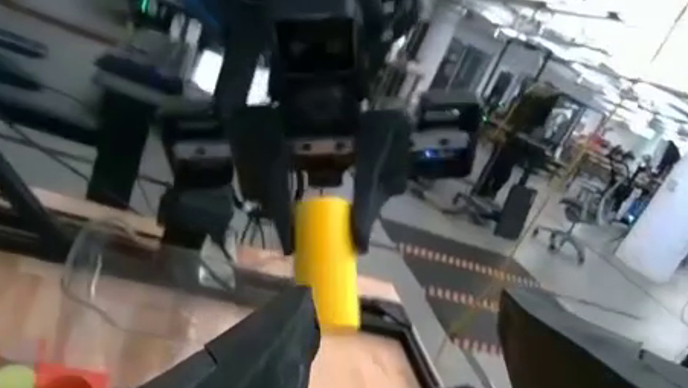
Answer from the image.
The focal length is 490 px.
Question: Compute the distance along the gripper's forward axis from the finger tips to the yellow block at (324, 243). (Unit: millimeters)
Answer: About 114 millimeters

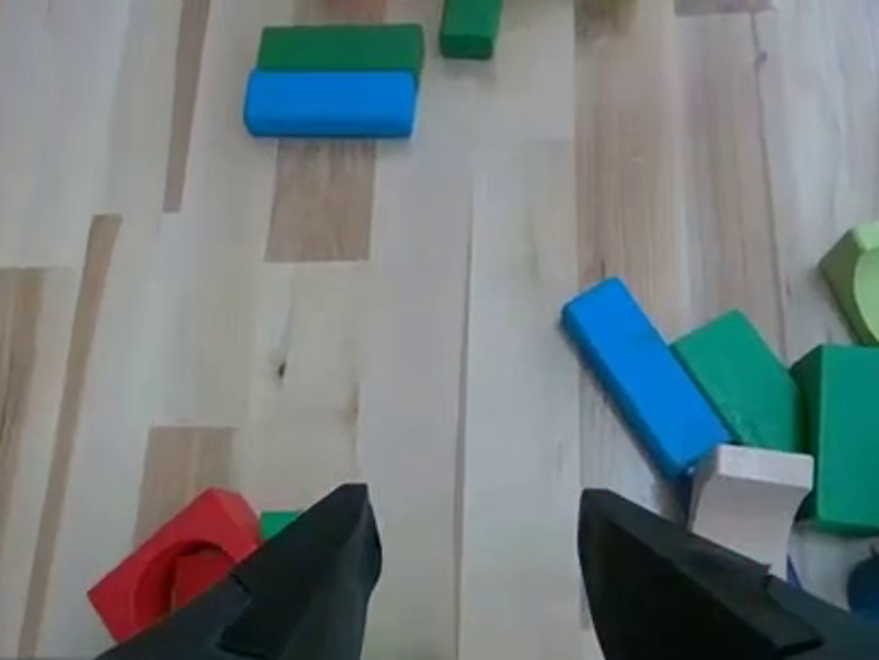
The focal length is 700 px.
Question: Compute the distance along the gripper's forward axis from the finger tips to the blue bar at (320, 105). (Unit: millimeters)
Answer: About 237 millimeters

